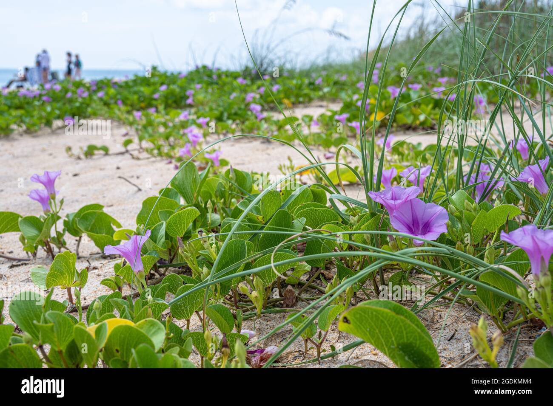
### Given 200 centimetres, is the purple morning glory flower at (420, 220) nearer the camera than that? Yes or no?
Yes.

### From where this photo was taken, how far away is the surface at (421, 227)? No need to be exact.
72 centimetres.

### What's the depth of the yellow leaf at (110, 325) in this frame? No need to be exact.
70 centimetres.

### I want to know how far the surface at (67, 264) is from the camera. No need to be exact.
75 centimetres.

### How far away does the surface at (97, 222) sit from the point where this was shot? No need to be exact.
82 centimetres.

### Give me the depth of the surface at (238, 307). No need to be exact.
75 centimetres.

